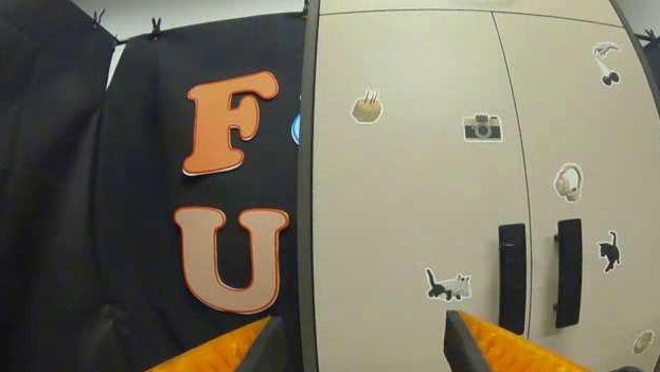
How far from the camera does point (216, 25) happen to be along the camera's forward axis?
0.969 metres

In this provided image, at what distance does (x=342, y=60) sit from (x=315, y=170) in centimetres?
17.3

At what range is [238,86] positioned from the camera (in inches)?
36.11

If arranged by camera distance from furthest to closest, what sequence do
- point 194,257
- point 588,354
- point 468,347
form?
point 194,257, point 588,354, point 468,347

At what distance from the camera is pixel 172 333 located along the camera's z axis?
846 mm

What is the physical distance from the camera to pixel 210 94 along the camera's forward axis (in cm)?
91.7

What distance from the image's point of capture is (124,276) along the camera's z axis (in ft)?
2.698

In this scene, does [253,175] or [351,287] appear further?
[253,175]

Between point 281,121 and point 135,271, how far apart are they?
64.8 cm

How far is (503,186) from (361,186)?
166 millimetres

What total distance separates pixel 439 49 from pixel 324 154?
8.80 inches

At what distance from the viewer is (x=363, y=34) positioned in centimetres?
43.0

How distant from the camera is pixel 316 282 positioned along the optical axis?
37.8cm

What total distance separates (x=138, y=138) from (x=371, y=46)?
31.13 inches

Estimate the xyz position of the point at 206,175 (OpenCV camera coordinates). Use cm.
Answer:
(-33.8, -2.9, 87.8)

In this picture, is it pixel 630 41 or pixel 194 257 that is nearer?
pixel 630 41

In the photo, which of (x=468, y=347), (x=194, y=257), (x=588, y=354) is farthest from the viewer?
(x=194, y=257)

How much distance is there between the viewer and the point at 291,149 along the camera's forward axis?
868mm

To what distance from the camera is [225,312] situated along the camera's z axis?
0.830m

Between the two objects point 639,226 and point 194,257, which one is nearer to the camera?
point 639,226

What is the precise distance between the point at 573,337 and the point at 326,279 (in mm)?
326

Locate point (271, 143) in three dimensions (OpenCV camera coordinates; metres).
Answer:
(-0.155, -0.125, 0.877)

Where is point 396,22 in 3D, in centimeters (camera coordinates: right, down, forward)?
(9.2, -26.4, 42.5)
